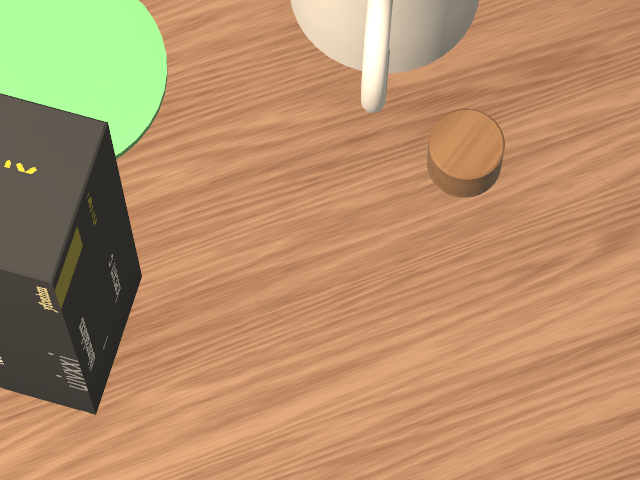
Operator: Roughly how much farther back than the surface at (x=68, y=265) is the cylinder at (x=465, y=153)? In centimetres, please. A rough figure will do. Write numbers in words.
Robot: fifteen centimetres
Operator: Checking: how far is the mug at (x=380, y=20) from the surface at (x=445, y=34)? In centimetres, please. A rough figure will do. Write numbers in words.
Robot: seven centimetres
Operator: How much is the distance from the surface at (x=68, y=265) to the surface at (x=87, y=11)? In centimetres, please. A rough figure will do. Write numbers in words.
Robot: twenty-two centimetres
